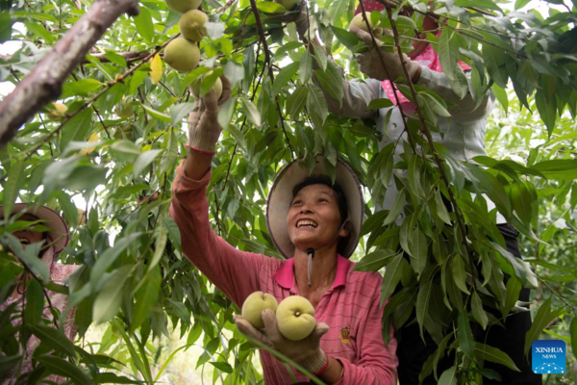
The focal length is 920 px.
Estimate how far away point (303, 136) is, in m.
2.842
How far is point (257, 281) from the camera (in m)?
2.792
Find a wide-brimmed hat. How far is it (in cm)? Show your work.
Position in the image: (286, 199)
Opposite edges: (266, 210), (362, 193)
Size in pixels = √((362 - 266)² + (210 - 193)²) = 97 px
Actual size ≈ 31.5 cm
Distance = focal length × actual size / size in pixels = 920 × 31.5 / 97 = 298.8 cm
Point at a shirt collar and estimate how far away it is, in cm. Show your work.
Position in the image: (288, 272)
Opposite edges: (274, 275), (348, 269)
Size in pixels = √((348 - 274)² + (275 - 269)²) = 74 px
Actual size ≈ 22.7 cm
Distance = focal length × actual size / size in pixels = 920 × 22.7 / 74 = 282.2 cm
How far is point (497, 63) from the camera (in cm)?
236.4
